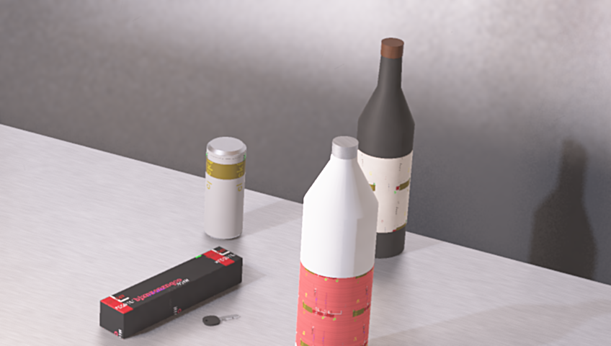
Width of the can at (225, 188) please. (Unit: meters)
0.05 m.

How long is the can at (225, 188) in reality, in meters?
0.14 m.

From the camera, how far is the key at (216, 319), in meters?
2.64 m.

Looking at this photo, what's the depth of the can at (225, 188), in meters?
2.80 m.

